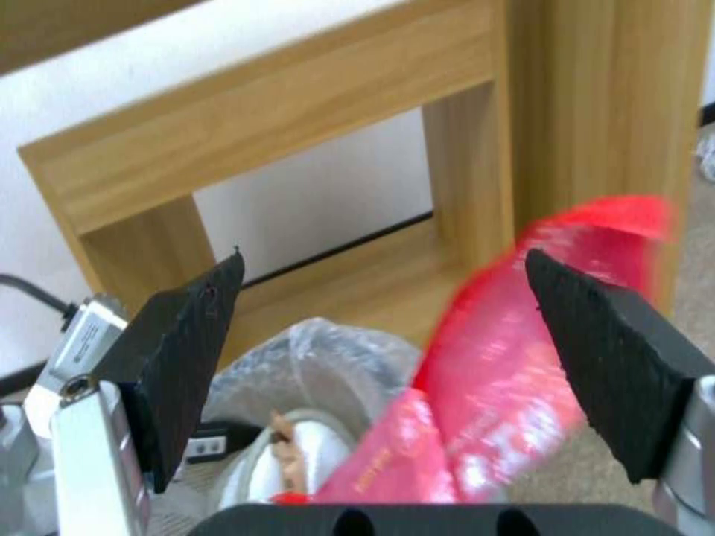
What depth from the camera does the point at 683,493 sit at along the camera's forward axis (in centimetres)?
7.2

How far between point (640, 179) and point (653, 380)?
421mm

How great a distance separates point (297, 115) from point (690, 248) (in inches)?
34.07

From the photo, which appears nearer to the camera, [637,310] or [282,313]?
[637,310]

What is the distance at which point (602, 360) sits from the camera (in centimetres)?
9.2

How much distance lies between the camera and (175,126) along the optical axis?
0.391m

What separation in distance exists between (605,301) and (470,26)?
395 mm

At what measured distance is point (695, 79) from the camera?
13.06 inches

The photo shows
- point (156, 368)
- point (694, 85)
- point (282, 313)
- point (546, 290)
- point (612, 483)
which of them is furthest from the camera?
point (282, 313)

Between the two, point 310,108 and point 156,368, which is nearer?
point 156,368

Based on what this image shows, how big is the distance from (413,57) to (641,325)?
38.2 cm

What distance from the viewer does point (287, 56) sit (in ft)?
1.275

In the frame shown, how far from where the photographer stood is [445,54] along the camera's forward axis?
41.9 cm

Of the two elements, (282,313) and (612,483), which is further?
(282,313)

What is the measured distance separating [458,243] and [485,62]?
1.059ft

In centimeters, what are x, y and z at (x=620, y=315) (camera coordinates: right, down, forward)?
(6.3, 0.9, 8.6)

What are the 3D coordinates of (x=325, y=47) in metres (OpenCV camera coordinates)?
(-0.036, -0.180, 0.392)

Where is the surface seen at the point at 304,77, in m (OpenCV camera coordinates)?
(-0.058, -0.158, 0.399)

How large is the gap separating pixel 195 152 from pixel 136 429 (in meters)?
0.377

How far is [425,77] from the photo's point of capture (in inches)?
16.70

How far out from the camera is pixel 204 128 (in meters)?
0.397

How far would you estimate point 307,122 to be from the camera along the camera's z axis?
414 mm

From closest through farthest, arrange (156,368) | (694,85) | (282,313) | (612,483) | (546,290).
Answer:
1. (156,368)
2. (546,290)
3. (694,85)
4. (612,483)
5. (282,313)
